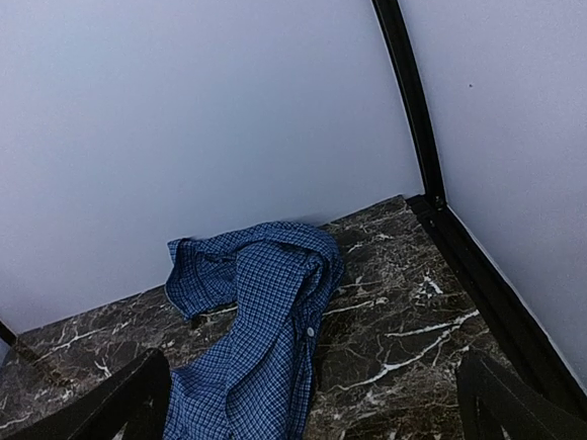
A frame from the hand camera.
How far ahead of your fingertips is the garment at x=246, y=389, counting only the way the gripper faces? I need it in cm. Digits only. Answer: 16.5
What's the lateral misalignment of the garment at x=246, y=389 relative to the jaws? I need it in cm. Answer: 8.1 to the left
